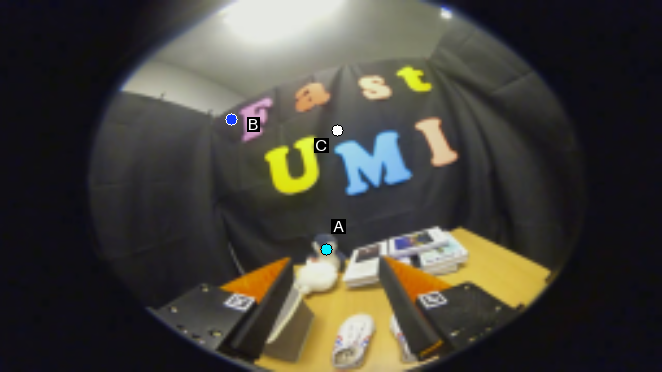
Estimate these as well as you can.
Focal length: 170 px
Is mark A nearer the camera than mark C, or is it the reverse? Mark A.
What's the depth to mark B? Around 40.9 inches.
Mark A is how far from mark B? Around 50.2 inches.
